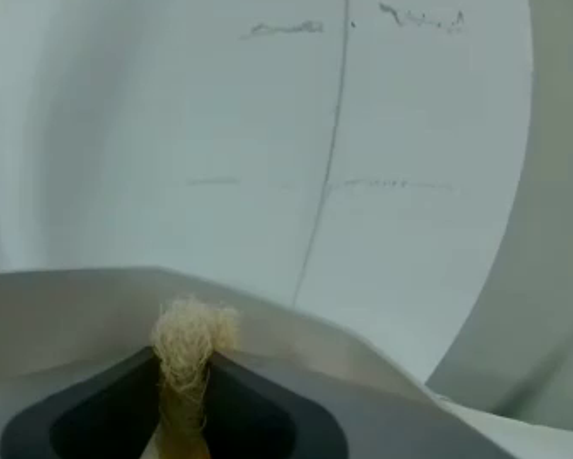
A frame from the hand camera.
farther from viewpoint pixel column 314, row 265 vs pixel column 63, row 70: Pixel column 63, row 70.
farther from viewpoint pixel column 348, row 318 vs the scrubber near column 188, row 374: Pixel column 348, row 318.
farther from viewpoint pixel column 91, row 29 vs pixel column 350, row 103: Pixel column 91, row 29.
pixel column 104, row 256 distance to camera: 0.22m.
pixel column 34, row 23 observed depth: 0.18m.
